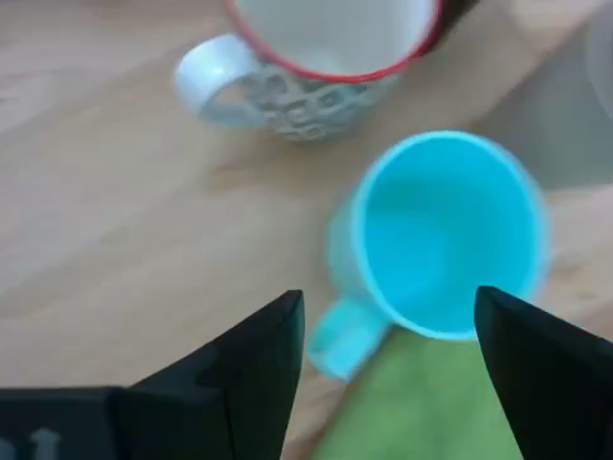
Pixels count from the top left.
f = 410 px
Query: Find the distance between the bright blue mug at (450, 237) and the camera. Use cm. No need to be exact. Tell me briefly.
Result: From the lens, the bright blue mug at (450, 237) is about 24 centimetres away.
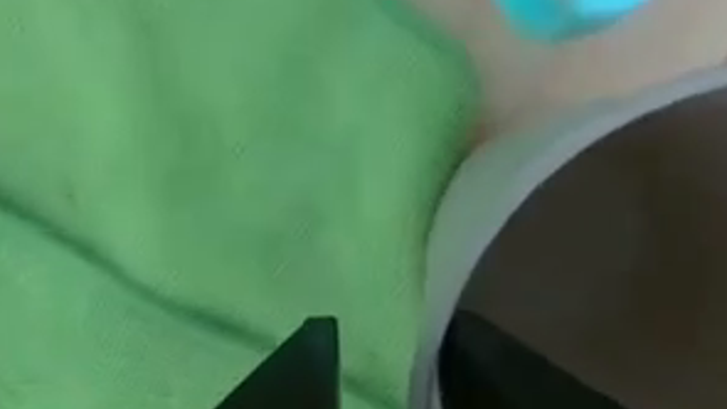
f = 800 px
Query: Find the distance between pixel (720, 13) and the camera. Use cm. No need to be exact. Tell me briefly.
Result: From the lens, pixel (720, 13) is about 21 centimetres away.
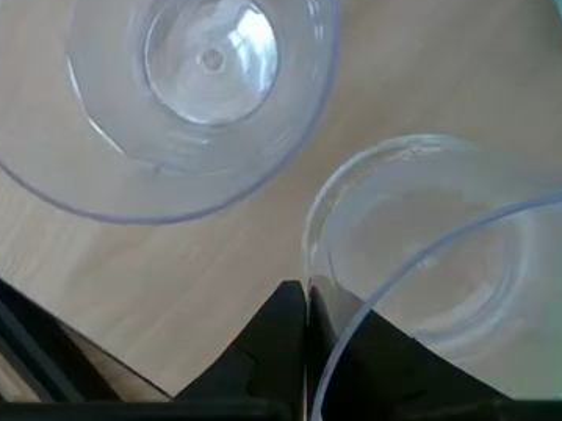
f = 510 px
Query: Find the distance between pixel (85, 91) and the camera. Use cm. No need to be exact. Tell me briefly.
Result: From the lens, pixel (85, 91) is about 18 centimetres away.
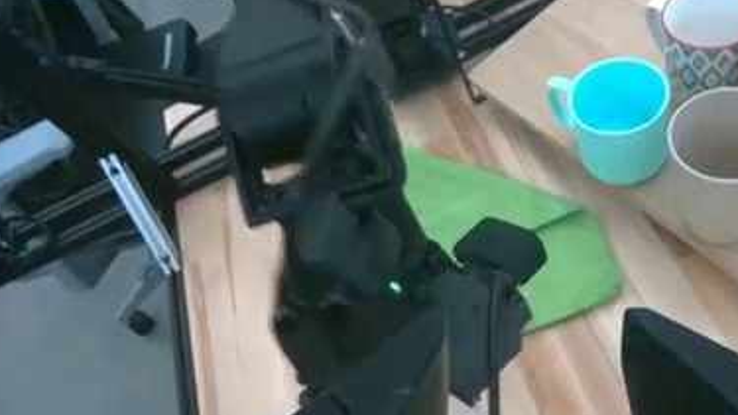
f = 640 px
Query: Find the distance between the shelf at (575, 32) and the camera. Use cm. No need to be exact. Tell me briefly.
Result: From the lens, the shelf at (575, 32) is about 71 centimetres away.
